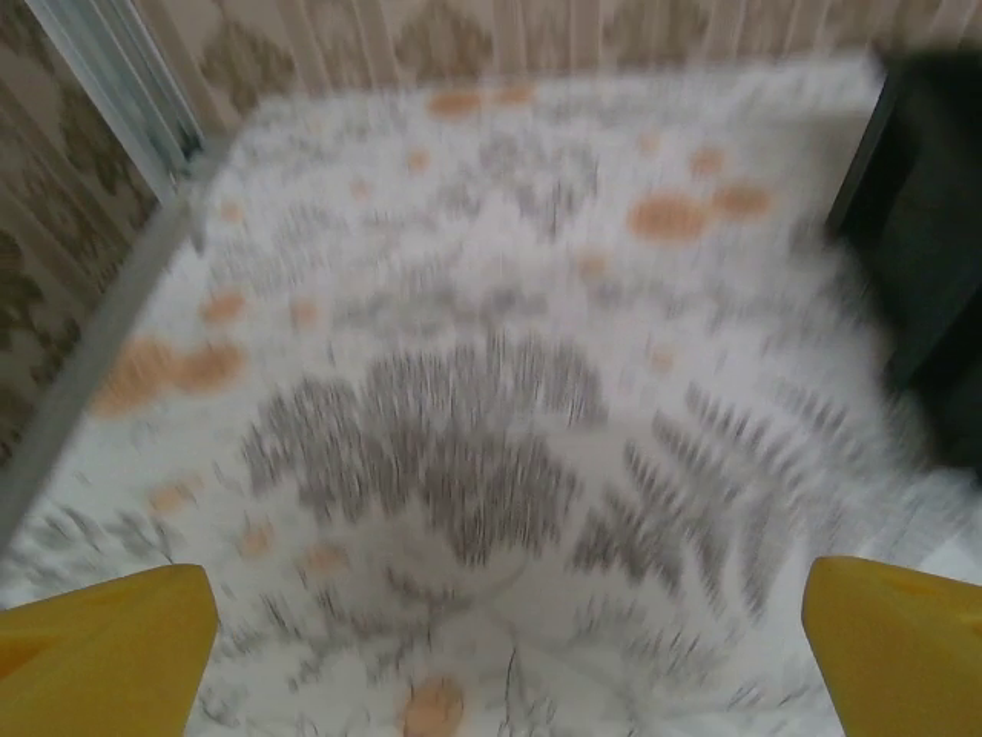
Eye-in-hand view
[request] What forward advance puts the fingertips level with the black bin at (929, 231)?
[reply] Approx. 0.152 m.
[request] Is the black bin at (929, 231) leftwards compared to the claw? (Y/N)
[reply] N
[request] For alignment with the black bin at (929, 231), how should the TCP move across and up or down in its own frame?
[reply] Right 0.159 m, up 0.022 m.
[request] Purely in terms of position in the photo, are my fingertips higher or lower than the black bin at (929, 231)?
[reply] Lower.
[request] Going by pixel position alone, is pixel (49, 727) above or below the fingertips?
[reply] Below.
